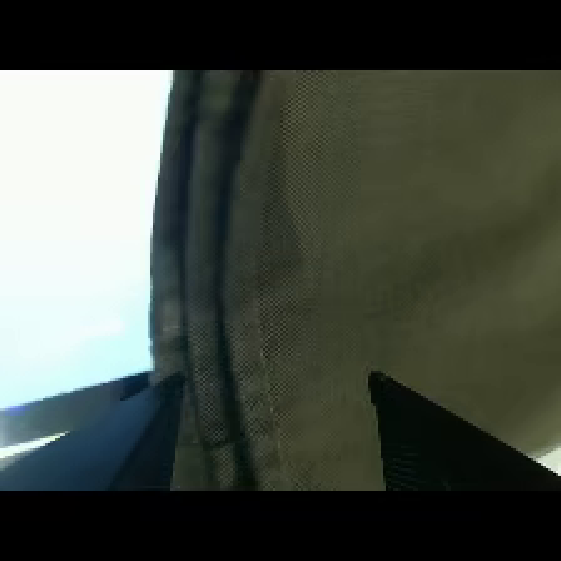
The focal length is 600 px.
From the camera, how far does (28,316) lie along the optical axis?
6.85 inches

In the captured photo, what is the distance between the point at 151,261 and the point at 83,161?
37 mm

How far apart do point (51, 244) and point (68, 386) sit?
0.046 meters

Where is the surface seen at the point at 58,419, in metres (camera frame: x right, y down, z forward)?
(-0.063, 0.040, 0.187)

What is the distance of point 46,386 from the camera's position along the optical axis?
0.182 meters

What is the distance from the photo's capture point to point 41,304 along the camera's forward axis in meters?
0.175

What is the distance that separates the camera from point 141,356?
19.7 cm

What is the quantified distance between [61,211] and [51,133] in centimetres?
2.1

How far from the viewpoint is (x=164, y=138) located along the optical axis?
17.9 centimetres

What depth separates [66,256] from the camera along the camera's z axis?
0.574 feet

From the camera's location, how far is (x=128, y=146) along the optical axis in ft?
0.575

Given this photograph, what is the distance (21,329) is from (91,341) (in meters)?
0.021

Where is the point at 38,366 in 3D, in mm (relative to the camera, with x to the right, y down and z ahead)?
(-66, 23, 180)

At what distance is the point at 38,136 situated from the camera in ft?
0.532

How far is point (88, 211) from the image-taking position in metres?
0.175

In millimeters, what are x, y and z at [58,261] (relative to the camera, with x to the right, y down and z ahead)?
(-59, -8, 174)

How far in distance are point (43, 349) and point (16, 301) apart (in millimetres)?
17

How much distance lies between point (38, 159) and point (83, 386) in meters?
0.071
